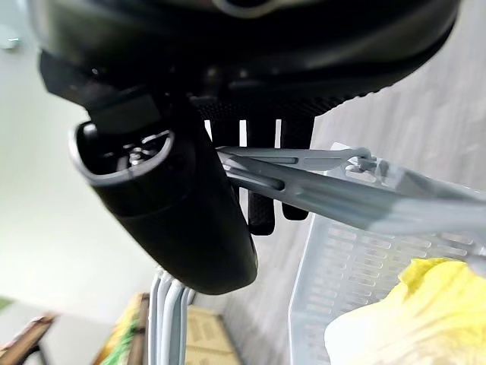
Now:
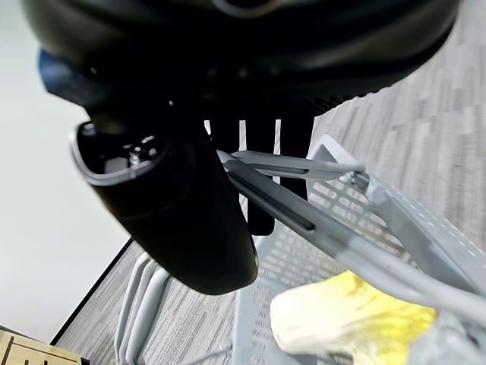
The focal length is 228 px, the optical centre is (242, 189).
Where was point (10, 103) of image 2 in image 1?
hidden
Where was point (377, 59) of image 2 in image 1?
on the gripper
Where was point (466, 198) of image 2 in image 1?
out of view
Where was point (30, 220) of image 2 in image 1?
hidden
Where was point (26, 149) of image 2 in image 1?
hidden
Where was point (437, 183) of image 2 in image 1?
out of view
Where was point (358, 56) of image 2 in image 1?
on the gripper
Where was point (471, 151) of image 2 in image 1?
out of view
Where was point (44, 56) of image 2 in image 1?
on the gripper
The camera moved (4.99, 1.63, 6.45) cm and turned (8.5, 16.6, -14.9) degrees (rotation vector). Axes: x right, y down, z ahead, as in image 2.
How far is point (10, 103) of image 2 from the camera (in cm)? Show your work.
Same point in image 1: hidden, so can't triangulate
Depth by eye ≈ 126.9 cm
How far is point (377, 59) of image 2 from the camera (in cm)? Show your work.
Same point in image 1: it moves with the camera, so can't triangulate
Depth by eye ≈ 5.0 cm
